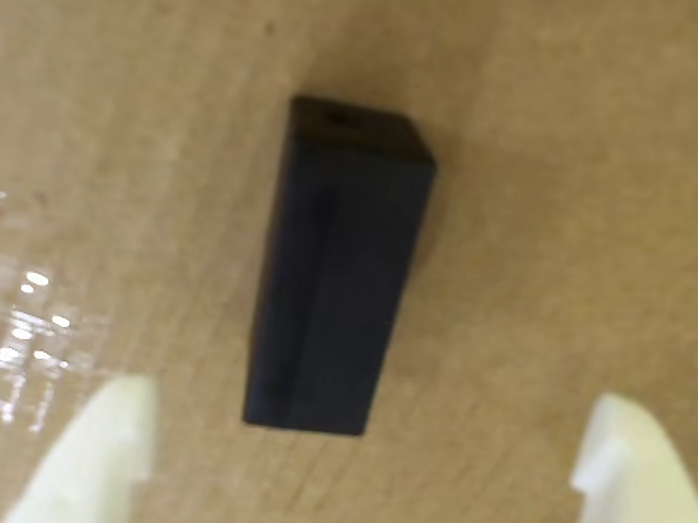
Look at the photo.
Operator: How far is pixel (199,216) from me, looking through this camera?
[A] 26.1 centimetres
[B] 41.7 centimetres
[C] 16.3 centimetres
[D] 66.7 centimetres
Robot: C
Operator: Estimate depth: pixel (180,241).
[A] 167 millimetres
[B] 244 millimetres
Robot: A
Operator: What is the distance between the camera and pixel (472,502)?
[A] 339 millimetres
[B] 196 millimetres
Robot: B
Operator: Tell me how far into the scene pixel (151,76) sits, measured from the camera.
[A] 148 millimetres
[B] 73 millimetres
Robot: A
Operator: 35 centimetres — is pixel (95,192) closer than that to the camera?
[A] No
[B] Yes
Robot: B
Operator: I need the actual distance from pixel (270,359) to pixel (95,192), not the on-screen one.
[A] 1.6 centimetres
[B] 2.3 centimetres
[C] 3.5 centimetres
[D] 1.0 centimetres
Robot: C
